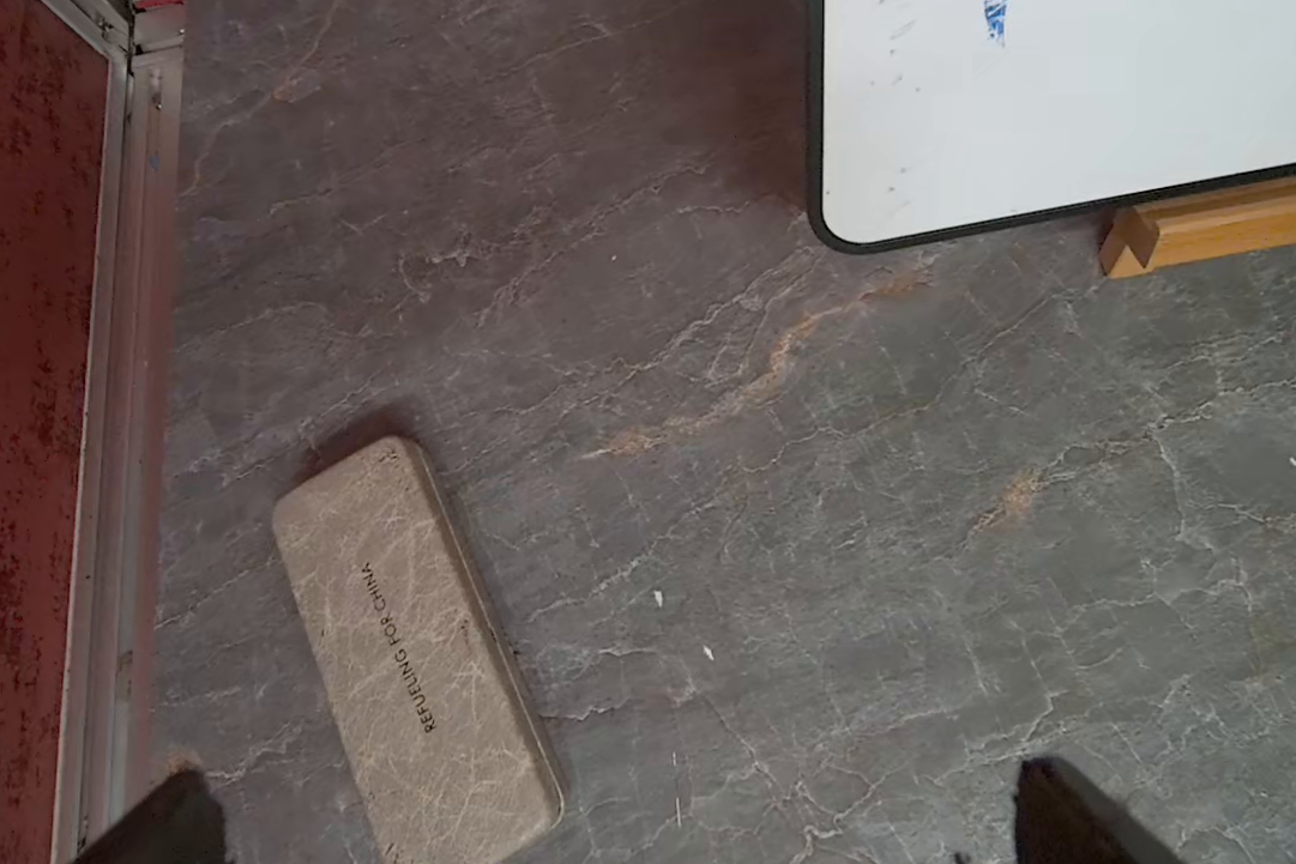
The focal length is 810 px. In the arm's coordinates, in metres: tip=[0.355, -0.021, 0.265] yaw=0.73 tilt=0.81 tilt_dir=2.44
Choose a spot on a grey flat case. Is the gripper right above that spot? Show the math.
Grey flat case: pixel (416, 668)
Going straight down, the gripper lands at: (707, 687)
Gap right in the image ≈ -0.112 m
Gap up in the image ≈ 0.007 m
Image right, in the arm's axes = (cos(yaw), sin(yaw)) = (cos(0.73), sin(0.73)) = (0.745, 0.667)
Image up, in the arm's axes = (-sin(yaw), cos(yaw)) = (-0.667, 0.745)
Move = gap right * image right + gap up * image up = -0.112 * (0.745, 0.667) + 0.007 * (-0.667, 0.745) = (-0.088, -0.069) m
Target = tip + move = (0.355, -0.021) + (-0.088, -0.069) = (0.267, -0.090) m
Distance to move = sqrt((-0.088)^2 + (-0.069)^2) = 0.112 m
Lined up (within 0.02 m)? 0.112 >= 0.02, so no
